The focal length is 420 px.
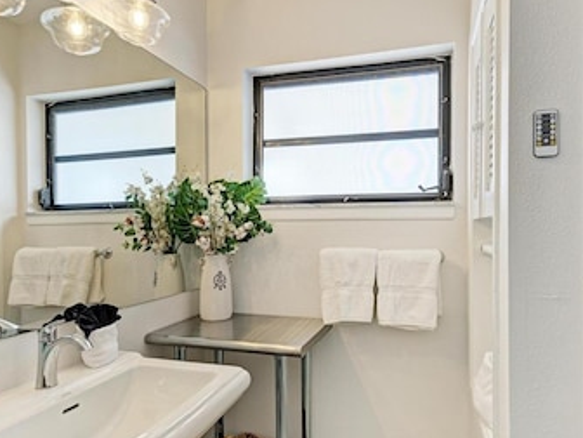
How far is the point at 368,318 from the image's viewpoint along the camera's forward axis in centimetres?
166

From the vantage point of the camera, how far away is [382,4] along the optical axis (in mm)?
1783

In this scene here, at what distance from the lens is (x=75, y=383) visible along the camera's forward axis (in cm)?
114

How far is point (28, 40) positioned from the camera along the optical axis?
120cm

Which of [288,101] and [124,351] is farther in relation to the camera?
[288,101]

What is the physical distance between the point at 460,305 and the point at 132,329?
1.24m

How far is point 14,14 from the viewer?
1.16m

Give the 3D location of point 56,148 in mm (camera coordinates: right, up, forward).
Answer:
(-706, 209, 1315)

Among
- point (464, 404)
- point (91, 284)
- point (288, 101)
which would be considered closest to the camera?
point (91, 284)

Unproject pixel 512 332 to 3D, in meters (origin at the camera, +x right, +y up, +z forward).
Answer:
(0.40, -0.21, 0.74)

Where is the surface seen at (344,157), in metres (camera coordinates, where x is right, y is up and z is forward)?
(0.24, 0.28, 1.92)

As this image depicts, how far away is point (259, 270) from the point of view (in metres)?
1.93

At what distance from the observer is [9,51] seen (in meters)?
1.15

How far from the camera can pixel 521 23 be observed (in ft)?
2.48

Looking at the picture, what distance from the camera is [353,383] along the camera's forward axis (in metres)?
1.78

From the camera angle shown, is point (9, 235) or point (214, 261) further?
point (214, 261)

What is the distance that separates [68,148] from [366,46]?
1.22m

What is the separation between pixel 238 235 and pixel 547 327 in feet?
3.96

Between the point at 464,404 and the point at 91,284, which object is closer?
the point at 91,284

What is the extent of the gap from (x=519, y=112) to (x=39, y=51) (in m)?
1.25

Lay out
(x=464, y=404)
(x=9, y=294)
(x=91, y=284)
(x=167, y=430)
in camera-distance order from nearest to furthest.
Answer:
(x=167, y=430), (x=9, y=294), (x=91, y=284), (x=464, y=404)

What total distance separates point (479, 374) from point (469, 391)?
1.53 feet

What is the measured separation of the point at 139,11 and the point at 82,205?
0.69 meters
